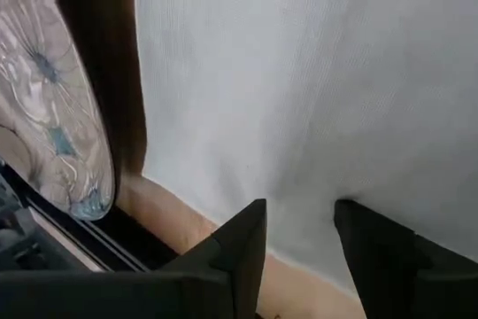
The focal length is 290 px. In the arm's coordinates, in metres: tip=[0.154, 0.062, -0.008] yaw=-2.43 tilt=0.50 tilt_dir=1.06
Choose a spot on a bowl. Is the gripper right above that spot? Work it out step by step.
Bowl: at (49, 105)
Where the gripper would land: (308, 207)
Error right in the image ≈ -0.187 m
Error up in the image ≈ 0.012 m
Image right, in the arm's axes = (cos(yaw), sin(yaw)) = (cos(-2.43), sin(-2.43)) = (-0.757, -0.653)
Image up, in the arm's axes = (-sin(yaw), cos(yaw)) = (0.653, -0.757)
Move = error right × image right + error up × image up = -0.187 × (-0.757, -0.653) + 0.012 × (0.653, -0.757) = (0.149, 0.113) m
New position = tip + move = (0.154, 0.062) + (0.149, 0.113) = (0.303, 0.175) m
Length of the move = √(0.149² + 0.113²) = 0.187 m
Lined up (within 0.02 m)? 0.187 ≥ 0.02, so no
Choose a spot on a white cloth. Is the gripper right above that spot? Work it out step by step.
White cloth: at (391, 105)
Where the gripper would land: (308, 207)
Error right in the image ≈ 0.024 m
Error up in the image ≈ 0.046 m
Image right, in the arm's axes = (cos(yaw), sin(yaw)) = (cos(-2.43), sin(-2.43)) = (-0.757, -0.653)
Image up, in the arm's axes = (-sin(yaw), cos(yaw)) = (0.653, -0.757)
Move = error right × image right + error up × image up = 0.024 × (-0.757, -0.653) + 0.046 × (0.653, -0.757) = (0.012, -0.050) m
New position = tip + move = (0.154, 0.062) + (0.012, -0.050) = (0.166, 0.012) m
Length of the move = √(0.012² + (-0.050)²) = 0.051 m
Lined up (within 0.02 m)? 0.051 ≥ 0.02, so no
